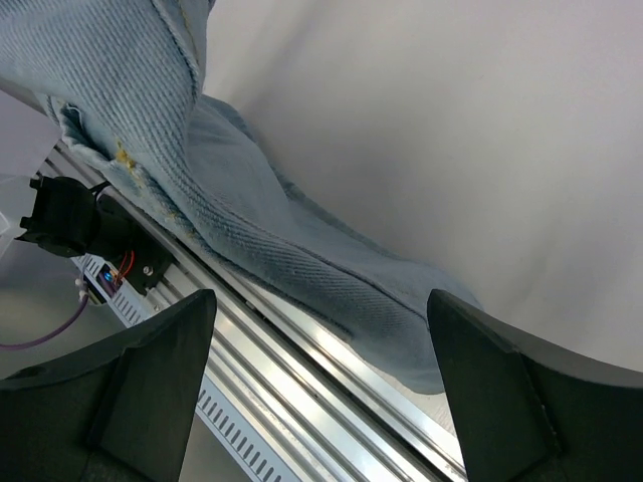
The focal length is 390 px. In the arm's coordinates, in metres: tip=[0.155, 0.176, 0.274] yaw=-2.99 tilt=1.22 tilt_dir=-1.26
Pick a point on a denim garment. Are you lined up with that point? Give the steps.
Denim garment: at (113, 67)
Where the gripper would land if it went straight down: (434, 341)
Gap right in the picture ~ -0.040 m
Gap up in the picture ~ 0.064 m
Picture right, in the arm's axes = (cos(yaw), sin(yaw)) = (cos(-2.99), sin(-2.99)) = (-0.989, -0.151)
Picture up, in the arm's axes = (-sin(yaw), cos(yaw)) = (0.151, -0.989)
Move = gap right * picture right + gap up * picture up = -0.040 * (-0.989, -0.151) + 0.064 * (0.151, -0.989) = (0.049, -0.057) m
Goal = tip + move = (0.155, 0.176) + (0.049, -0.057) = (0.204, 0.119) m
Distance to move = sqrt(0.049**2 + (-0.057)**2) = 0.075 m
Lined up (within 0.02 m)? 0.075 >= 0.02, so no
